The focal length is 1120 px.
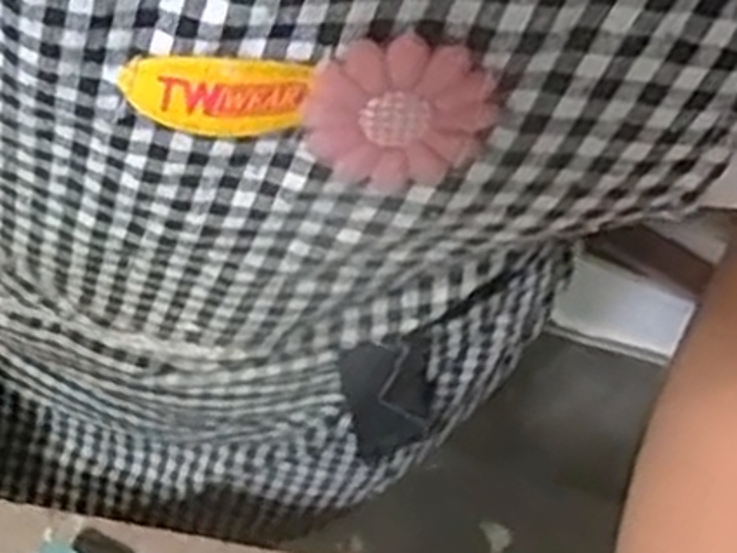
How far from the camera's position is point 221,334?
1.181ft

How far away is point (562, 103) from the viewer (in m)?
0.257

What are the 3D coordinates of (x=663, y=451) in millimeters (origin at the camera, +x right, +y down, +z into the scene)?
(91, 58, 397)

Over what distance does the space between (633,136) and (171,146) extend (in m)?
0.099

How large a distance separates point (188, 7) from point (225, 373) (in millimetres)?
232

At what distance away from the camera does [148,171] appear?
27.6 cm

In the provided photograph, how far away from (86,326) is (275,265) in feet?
0.483

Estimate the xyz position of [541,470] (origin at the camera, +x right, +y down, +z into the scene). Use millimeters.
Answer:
(207, 249, 1509)

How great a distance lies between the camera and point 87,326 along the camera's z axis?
1.406 feet

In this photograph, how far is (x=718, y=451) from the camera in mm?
382

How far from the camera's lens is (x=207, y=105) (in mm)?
247

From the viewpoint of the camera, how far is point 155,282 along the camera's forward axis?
33.4 cm

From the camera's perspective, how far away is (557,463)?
4.983ft

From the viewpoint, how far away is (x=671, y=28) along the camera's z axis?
0.246 meters

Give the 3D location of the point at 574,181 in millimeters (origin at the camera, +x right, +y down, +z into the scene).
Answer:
(43, -20, 278)
